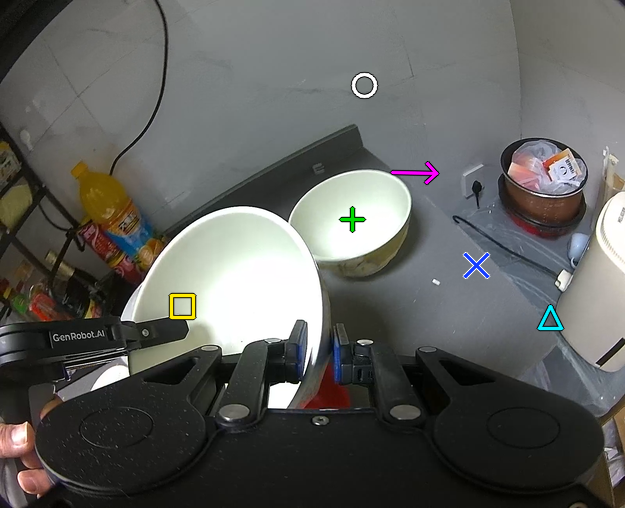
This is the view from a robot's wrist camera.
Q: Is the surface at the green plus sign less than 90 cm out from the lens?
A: Yep.
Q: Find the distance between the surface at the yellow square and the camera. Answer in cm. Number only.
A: 18.1
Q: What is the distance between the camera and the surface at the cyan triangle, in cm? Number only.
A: 41.4
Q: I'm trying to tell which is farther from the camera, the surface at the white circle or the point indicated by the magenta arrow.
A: point indicated by the magenta arrow
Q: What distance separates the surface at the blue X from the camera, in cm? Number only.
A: 30.0
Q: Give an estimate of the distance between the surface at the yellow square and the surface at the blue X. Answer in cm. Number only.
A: 30.1
